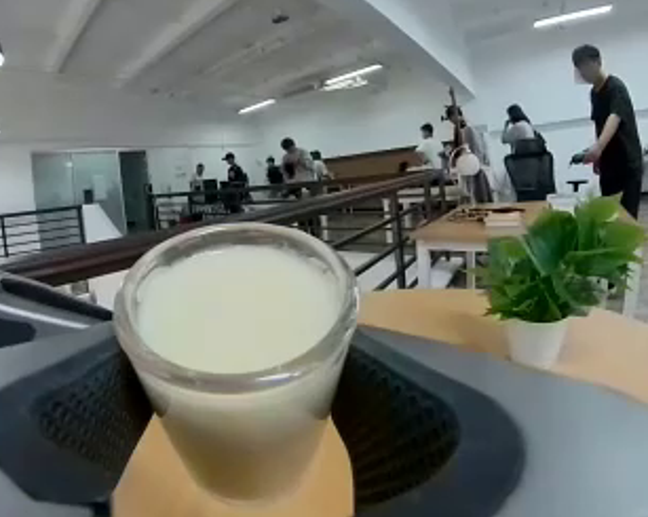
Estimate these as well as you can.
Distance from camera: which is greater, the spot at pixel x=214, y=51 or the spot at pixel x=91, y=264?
the spot at pixel x=214, y=51
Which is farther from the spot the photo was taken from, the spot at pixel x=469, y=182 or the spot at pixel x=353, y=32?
the spot at pixel x=353, y=32
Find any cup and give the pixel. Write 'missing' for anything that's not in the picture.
x=237, y=342
